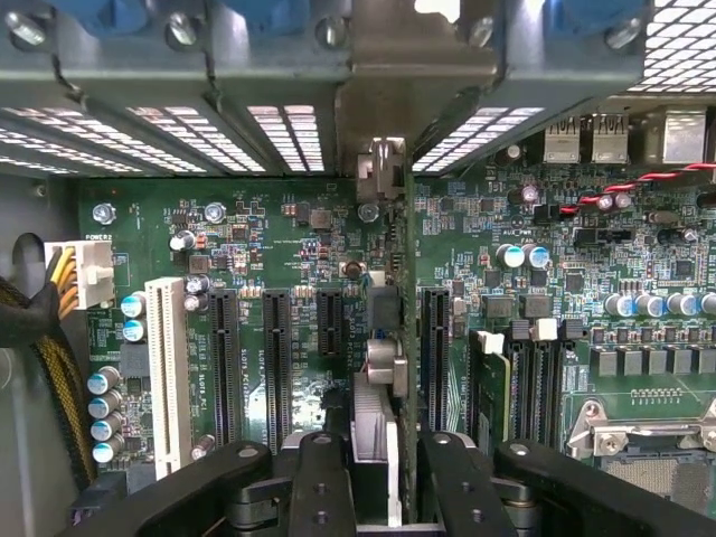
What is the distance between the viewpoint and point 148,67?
0.198ft

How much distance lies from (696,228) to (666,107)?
2.43 inches

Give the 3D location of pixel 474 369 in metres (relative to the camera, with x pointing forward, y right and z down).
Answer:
(0.174, 0.047, 0.038)

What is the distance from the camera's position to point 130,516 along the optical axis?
0.248 ft

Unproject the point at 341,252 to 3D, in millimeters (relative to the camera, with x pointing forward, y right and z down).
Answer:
(172, -6, -8)

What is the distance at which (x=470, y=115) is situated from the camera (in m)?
0.082

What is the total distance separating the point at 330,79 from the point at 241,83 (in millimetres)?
13

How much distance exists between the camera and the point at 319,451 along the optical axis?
102mm

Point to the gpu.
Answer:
(410, 269)

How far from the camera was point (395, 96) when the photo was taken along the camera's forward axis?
0.071 m

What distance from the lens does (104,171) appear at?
14.9 cm

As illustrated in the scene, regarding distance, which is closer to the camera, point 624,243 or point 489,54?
point 489,54

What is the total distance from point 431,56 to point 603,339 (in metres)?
0.159

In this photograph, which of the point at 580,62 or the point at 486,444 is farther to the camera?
the point at 486,444

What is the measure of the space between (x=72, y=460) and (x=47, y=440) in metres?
0.017

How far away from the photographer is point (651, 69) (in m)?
0.115

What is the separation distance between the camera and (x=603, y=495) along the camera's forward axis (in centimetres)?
8.3

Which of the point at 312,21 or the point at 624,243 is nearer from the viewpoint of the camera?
the point at 312,21

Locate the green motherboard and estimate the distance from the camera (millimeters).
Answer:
(280, 241), 171 millimeters
